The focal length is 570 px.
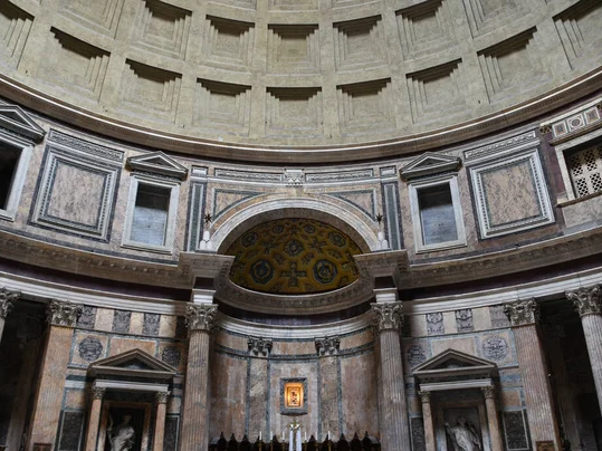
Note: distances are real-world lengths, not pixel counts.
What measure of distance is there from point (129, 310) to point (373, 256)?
7.51 meters

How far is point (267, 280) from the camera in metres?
20.3

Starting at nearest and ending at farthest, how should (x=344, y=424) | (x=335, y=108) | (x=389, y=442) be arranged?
1. (x=389, y=442)
2. (x=344, y=424)
3. (x=335, y=108)

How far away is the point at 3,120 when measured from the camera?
16621mm

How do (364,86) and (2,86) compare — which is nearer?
(2,86)

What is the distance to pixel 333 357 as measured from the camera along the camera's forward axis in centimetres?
1896

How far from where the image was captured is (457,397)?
51.5 feet

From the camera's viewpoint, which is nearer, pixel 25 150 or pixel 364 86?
pixel 25 150

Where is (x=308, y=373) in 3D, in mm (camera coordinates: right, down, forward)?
(261, 4975, 19022)

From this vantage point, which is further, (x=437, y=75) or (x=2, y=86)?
(x=437, y=75)

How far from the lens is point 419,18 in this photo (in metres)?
21.5

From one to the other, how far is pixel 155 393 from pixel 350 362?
634 cm

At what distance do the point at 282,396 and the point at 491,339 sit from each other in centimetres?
698

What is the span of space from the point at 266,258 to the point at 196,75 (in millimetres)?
7353

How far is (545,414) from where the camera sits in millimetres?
14603

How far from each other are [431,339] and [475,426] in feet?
8.79

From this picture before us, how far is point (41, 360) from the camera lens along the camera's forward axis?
15.6m

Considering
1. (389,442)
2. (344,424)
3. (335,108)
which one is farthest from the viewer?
(335,108)

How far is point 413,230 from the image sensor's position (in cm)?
1860

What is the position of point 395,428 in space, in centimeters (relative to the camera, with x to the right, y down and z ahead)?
(254, 542, 1517)

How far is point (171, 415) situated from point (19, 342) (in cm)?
522

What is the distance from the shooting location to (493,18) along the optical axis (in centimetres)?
2009

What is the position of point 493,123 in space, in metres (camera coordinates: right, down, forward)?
(6.30, -3.35, 18.66)
